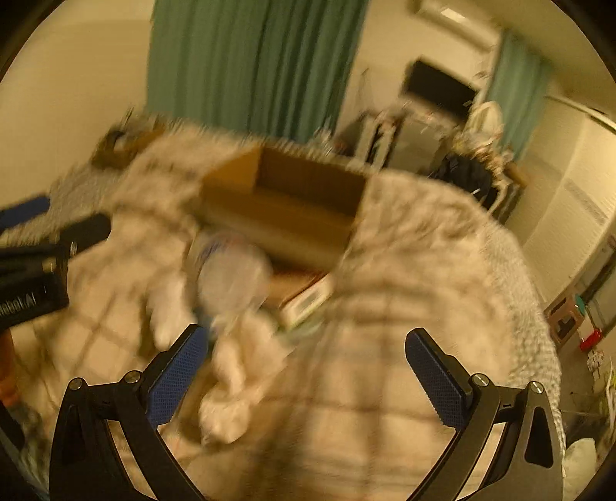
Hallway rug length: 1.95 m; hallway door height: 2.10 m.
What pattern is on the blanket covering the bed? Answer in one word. Plaid
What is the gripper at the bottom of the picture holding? The gripper isn't holding anything; its jaws are open and empty.
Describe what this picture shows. A robot gripper is open above a bed with an open cardboard box and a few other items on it, in a room with green curtains and a dark screen on the far wall.
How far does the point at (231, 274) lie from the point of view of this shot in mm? 188
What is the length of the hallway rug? The hallway rug is 1.95 m long.
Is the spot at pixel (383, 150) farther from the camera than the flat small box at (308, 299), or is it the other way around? spot at pixel (383, 150)
